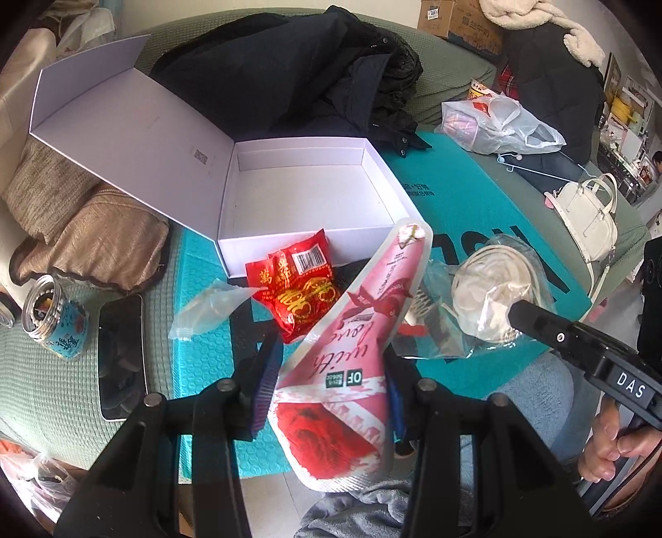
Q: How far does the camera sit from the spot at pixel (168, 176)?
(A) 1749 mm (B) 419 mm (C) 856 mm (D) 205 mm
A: (D) 205 mm
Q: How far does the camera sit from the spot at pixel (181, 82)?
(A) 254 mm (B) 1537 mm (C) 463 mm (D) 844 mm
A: (A) 254 mm
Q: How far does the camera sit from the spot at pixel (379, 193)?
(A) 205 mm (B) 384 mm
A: (B) 384 mm
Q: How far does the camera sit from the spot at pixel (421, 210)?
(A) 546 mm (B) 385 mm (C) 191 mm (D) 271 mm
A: (B) 385 mm
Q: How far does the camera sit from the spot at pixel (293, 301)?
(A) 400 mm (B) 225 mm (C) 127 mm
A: (B) 225 mm
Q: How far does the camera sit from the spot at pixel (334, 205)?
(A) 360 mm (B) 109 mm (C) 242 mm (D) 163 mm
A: (A) 360 mm
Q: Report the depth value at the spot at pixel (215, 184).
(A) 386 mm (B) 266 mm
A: (B) 266 mm
